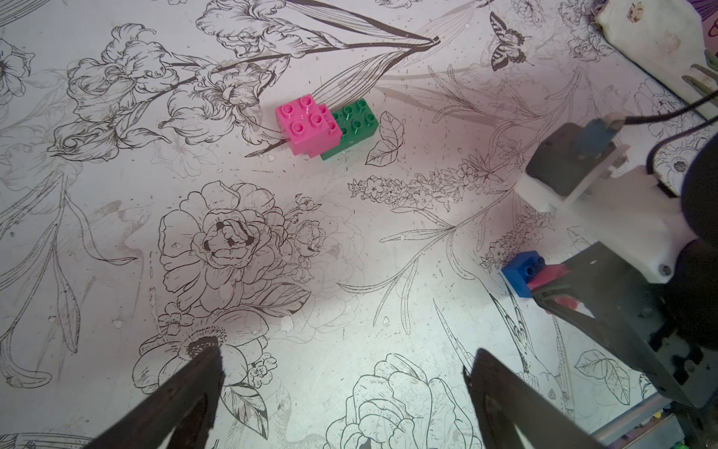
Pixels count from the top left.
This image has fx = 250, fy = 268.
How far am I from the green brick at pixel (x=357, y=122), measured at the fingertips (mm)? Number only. 204
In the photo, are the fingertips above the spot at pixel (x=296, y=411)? yes
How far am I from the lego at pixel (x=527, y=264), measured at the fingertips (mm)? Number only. 227
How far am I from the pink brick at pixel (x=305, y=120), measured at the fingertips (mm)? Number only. 160
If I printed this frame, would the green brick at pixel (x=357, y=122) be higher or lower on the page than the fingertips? higher
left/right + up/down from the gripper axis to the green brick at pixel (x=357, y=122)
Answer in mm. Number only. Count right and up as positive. (10, 57)
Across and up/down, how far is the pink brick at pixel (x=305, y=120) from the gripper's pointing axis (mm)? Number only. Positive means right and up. (-32, 64)
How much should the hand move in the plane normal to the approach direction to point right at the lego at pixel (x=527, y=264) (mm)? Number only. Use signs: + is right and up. (173, -57)
